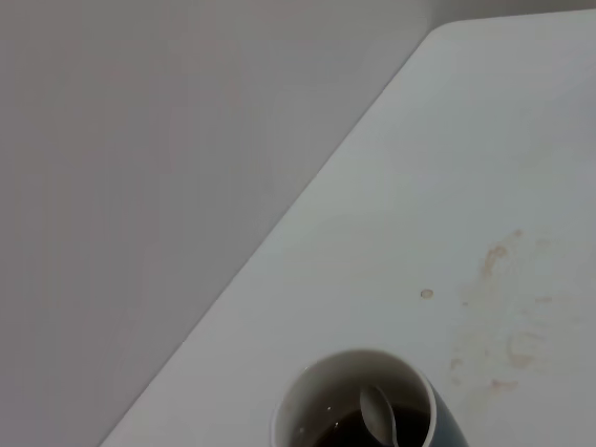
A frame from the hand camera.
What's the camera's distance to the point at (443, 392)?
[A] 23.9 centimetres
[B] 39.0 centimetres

[B] 39.0 centimetres

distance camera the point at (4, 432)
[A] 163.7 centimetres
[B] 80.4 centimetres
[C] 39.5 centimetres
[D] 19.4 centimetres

[C] 39.5 centimetres

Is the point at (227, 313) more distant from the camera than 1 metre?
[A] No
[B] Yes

[A] No

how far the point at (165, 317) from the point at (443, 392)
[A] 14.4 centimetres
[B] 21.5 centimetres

[B] 21.5 centimetres

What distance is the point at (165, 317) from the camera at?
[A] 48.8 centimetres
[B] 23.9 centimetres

[A] 48.8 centimetres

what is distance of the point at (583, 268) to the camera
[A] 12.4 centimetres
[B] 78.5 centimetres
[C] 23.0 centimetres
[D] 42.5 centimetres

[D] 42.5 centimetres

